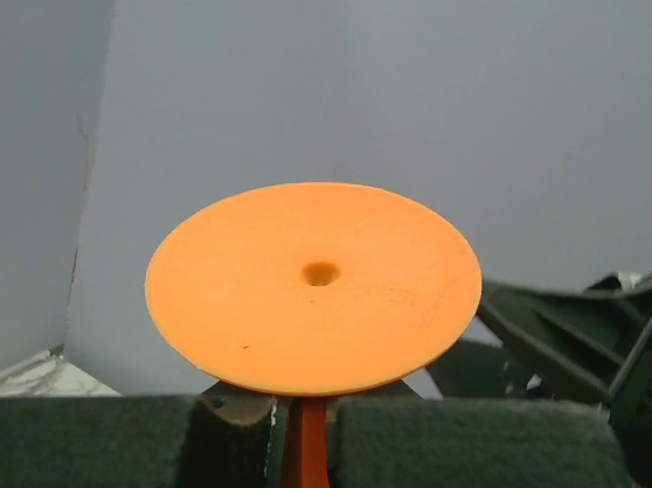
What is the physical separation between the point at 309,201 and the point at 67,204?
0.744 m

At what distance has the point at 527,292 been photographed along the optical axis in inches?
8.97

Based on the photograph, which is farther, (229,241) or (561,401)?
(561,401)

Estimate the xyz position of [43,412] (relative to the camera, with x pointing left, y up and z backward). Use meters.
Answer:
(0.020, -0.012, -0.033)

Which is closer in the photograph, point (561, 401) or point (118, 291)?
point (561, 401)

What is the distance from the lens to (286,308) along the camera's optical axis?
9.8 cm

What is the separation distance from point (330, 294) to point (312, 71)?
53.4cm

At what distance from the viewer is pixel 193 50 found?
642 mm

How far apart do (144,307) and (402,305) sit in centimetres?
75.7

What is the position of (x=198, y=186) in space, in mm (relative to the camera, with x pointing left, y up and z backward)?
(188, 85, -686)

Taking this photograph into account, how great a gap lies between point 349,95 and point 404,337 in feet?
1.711

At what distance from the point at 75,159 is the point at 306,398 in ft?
2.511

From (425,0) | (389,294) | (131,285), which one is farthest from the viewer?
(131,285)

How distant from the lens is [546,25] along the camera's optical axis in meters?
0.471

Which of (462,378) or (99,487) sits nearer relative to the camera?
(99,487)

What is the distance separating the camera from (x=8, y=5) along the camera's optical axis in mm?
557

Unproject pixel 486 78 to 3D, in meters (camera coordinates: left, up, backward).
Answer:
(-0.179, 0.184, -0.506)

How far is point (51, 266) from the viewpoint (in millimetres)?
771

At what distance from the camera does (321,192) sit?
0.429ft

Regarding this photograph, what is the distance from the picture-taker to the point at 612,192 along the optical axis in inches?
18.95

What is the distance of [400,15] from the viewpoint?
1.731 feet

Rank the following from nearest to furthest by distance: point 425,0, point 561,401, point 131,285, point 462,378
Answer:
point 561,401 → point 462,378 → point 425,0 → point 131,285

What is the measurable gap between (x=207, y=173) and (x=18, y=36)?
272mm
